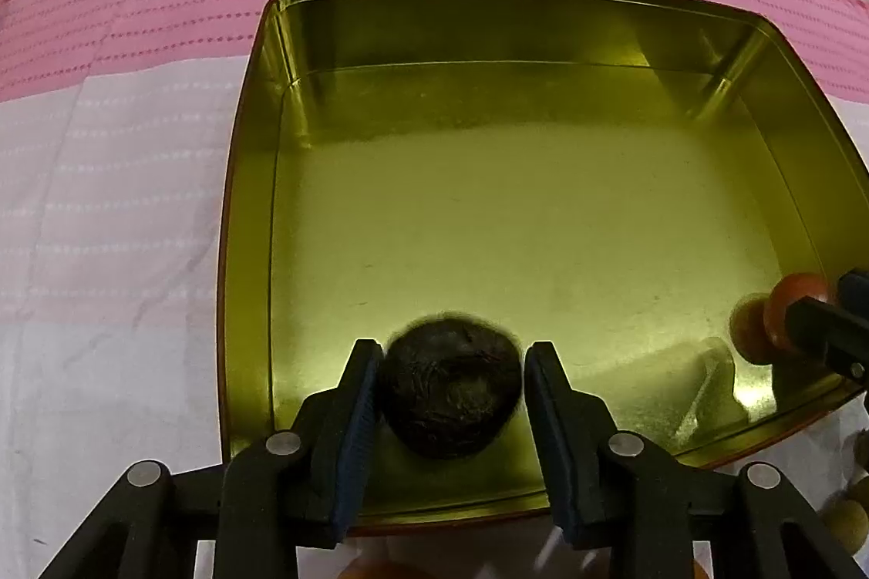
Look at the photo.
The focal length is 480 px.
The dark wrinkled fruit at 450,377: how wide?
Around 3.2 cm, I'd say.
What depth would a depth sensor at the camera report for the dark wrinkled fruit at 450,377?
Somewhere near 10.3 cm.
